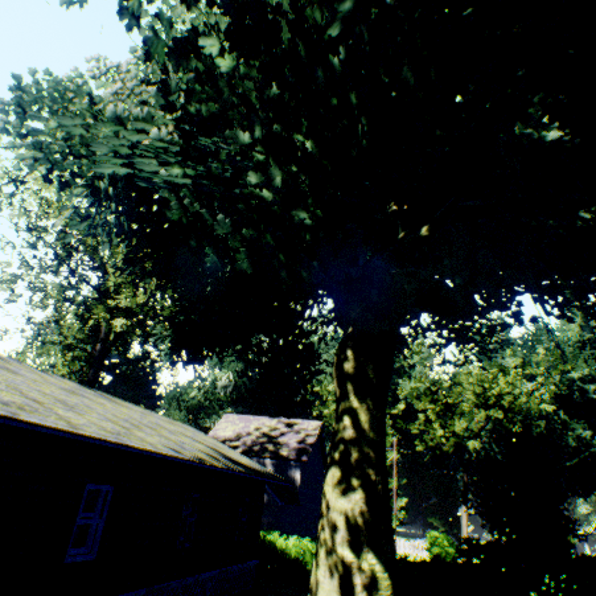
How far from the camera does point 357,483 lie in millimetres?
10036

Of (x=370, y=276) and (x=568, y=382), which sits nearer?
(x=370, y=276)

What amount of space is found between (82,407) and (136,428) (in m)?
1.90

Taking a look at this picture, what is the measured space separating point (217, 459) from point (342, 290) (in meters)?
7.92

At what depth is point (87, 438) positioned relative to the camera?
27.4ft

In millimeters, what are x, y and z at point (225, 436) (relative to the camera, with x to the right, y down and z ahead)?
(-7688, 14424, 44403)

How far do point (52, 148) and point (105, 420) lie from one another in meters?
6.86

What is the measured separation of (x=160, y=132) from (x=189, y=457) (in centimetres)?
884

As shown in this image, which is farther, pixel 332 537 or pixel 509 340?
pixel 509 340

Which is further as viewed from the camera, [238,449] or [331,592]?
[238,449]

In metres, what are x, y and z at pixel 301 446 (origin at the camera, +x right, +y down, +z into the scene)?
(0.26, 14.31, 41.92)

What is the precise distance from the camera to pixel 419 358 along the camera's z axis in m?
80.0

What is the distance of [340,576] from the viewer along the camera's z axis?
30.6 ft

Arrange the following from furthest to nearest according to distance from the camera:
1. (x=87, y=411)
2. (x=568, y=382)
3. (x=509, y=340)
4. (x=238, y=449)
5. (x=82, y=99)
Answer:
(x=509, y=340), (x=568, y=382), (x=238, y=449), (x=82, y=99), (x=87, y=411)

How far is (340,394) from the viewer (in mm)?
11233

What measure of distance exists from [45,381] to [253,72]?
11018mm

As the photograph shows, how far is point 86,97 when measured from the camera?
11895 millimetres

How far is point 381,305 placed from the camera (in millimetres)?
12220

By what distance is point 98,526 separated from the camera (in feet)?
34.0

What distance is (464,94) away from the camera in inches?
433

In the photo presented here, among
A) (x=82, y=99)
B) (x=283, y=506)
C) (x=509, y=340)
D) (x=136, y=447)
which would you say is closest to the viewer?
(x=136, y=447)

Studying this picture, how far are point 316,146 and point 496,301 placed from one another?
36.3ft

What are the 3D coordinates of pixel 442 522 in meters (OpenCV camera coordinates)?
(25.54, 40.18, 80.17)
